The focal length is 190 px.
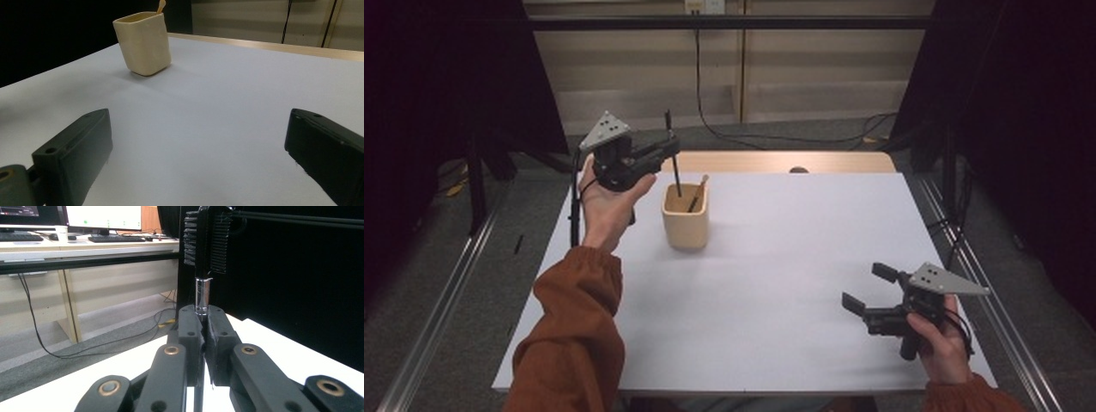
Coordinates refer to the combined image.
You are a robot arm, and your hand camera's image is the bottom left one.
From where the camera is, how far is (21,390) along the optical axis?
1057 millimetres

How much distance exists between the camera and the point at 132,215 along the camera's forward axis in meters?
1.556

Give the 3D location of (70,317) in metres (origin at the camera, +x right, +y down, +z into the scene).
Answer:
(-0.786, 0.057, 1.295)

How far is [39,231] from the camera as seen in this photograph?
49.14 inches

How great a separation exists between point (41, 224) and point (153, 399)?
165.1cm

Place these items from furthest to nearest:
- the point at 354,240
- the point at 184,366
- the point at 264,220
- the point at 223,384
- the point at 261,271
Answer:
the point at 261,271, the point at 264,220, the point at 354,240, the point at 223,384, the point at 184,366

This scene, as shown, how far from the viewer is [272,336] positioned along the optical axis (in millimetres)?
571

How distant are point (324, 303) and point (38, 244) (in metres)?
1.592

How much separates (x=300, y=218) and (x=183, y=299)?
0.914 metres

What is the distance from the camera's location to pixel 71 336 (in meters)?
1.370

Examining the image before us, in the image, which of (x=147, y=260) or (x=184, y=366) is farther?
(x=147, y=260)

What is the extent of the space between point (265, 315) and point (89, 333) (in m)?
1.346

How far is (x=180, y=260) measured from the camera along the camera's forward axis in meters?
1.330

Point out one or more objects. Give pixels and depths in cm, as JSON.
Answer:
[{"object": "brush", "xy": [203, 245], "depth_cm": 8.4}]

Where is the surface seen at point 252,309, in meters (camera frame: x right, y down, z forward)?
(0.475, 0.003, 1.254)

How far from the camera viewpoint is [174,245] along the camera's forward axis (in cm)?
167.0

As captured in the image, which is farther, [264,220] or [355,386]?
[264,220]

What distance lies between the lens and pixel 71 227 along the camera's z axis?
4.339 ft
